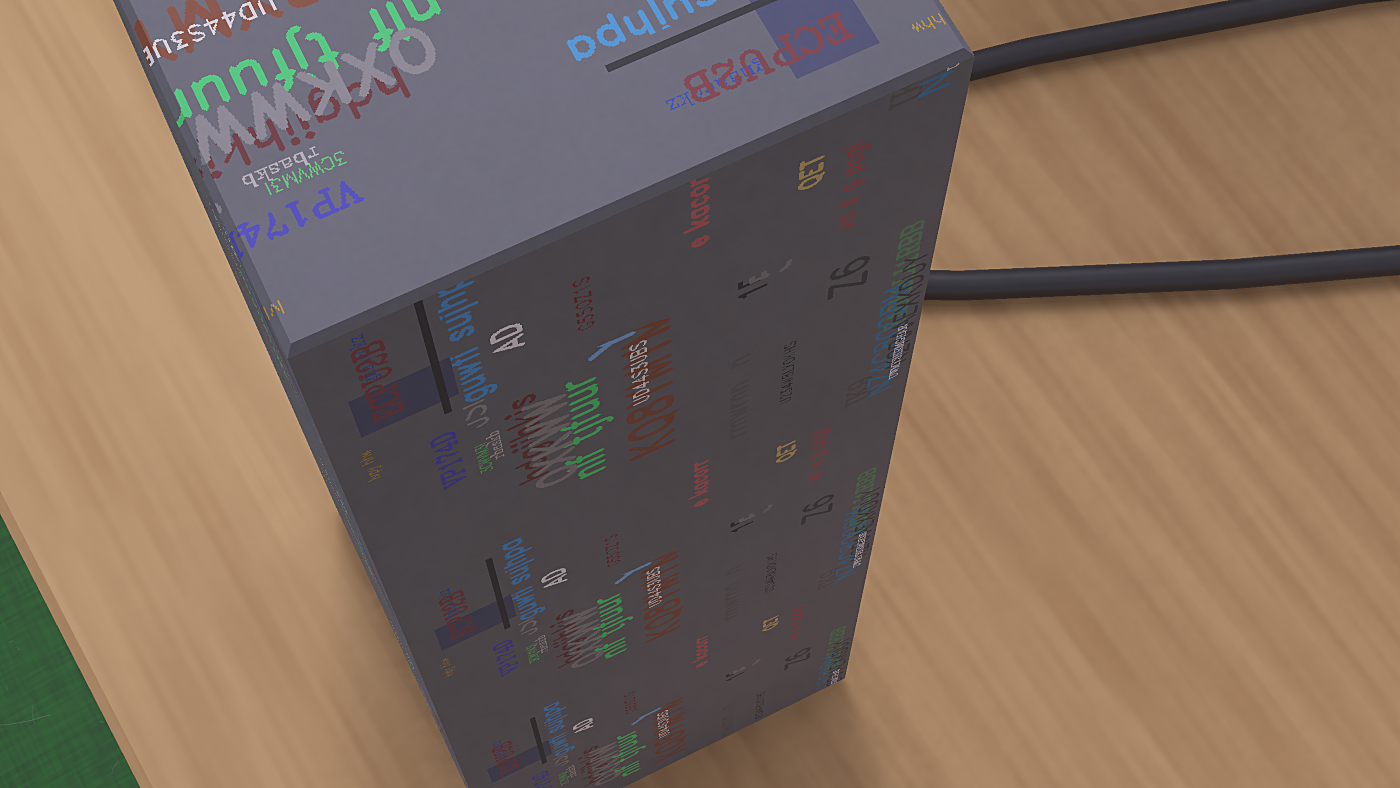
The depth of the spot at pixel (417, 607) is 25 cm.
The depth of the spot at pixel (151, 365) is 40 cm.
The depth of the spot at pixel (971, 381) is 40 cm.
